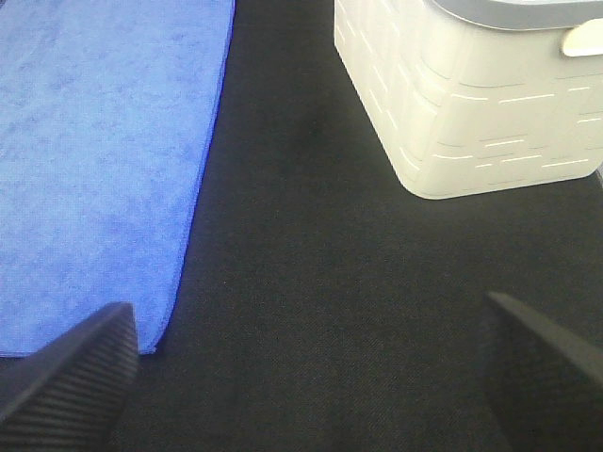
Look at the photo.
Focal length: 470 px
> How far does point (243, 257) lie from the point of view of this shot in centimetres? Answer in JSON.
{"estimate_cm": 40.7}
> How far off is point (601, 238) from whoever took this picture in centimetres? Answer in JSON.
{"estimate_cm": 42.8}
> camera to point (223, 282) distance pls
(in centimetres) Answer in JSON.
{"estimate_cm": 39.1}
> Report the depth value at point (442, 218). (in centimetres) Answer in JSON.
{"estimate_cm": 44.1}
> Measure point (243, 257) to point (223, 282), straight line. (in centimetres) Answer in JSON.
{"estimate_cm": 2.8}
> How far into the scene is point (215, 415), counting from the camera in centimetres? Answer in JSON.
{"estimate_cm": 32.6}
> Point (416, 420) or point (410, 192): which one is nearer the camera? Answer in JSON.
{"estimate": "point (416, 420)"}
